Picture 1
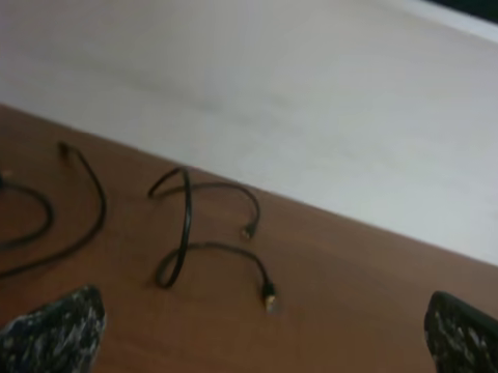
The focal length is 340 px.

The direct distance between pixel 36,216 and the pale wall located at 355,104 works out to 489 mm.
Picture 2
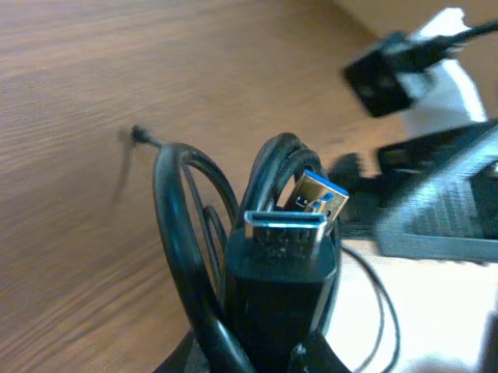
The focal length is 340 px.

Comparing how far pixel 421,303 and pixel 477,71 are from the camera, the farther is pixel 477,71.
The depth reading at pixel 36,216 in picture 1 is 411 mm.
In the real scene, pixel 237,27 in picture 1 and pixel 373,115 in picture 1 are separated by 271 mm, point to point.
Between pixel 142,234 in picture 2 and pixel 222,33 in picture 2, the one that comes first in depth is pixel 142,234 in picture 2.
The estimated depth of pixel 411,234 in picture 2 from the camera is 139 mm.
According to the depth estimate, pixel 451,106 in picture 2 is 199 mm from the camera.
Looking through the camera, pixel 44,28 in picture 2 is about 418 mm away.
